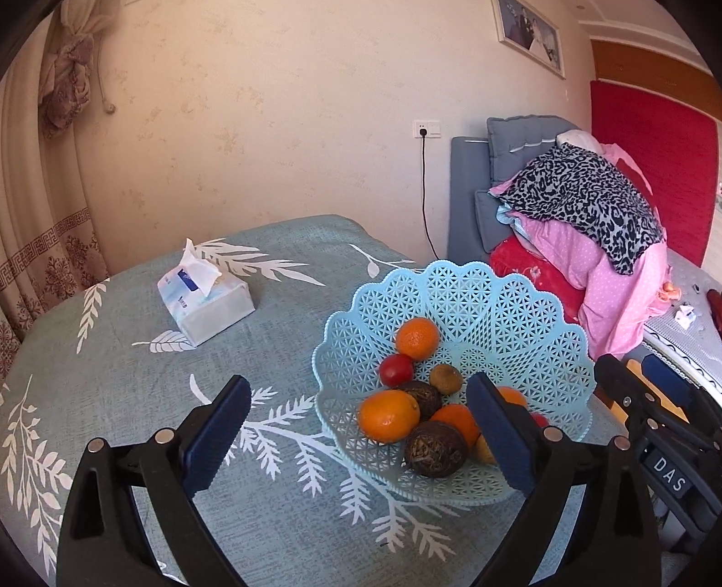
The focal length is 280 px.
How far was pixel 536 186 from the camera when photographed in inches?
44.54

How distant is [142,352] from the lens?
0.258m

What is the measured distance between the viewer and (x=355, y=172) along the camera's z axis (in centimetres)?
115.1

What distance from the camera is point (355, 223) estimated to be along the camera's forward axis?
51.9cm

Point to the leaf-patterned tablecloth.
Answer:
[111,361]

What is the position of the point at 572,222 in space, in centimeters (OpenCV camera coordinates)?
(87.1, -29.5, 89.0)

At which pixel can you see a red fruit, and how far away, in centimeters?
(396,369), 21.8 centimeters

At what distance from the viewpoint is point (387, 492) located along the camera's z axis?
155 millimetres

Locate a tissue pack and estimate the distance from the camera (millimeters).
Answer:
(204, 297), 271 millimeters

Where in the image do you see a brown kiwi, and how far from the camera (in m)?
(446, 378), 0.206 m

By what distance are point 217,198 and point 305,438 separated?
1004 millimetres

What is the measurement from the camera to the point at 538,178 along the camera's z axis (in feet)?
3.725

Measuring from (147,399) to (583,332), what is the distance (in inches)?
15.78

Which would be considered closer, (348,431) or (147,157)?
(348,431)

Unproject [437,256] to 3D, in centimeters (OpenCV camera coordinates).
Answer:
(45.1, -21.8, 161.6)

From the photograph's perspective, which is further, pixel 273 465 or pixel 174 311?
pixel 174 311

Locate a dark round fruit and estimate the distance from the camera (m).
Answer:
(435, 448), 0.140 m

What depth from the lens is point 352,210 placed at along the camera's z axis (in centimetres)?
122.9

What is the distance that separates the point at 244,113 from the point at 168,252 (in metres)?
0.608

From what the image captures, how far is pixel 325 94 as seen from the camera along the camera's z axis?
0.917 meters

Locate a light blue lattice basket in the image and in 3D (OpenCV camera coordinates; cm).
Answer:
[512, 311], at (14.4, 1.7, 23.9)

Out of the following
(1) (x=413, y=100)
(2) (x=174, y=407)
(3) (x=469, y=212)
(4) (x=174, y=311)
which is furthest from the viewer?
(3) (x=469, y=212)

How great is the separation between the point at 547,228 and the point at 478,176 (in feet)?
1.602
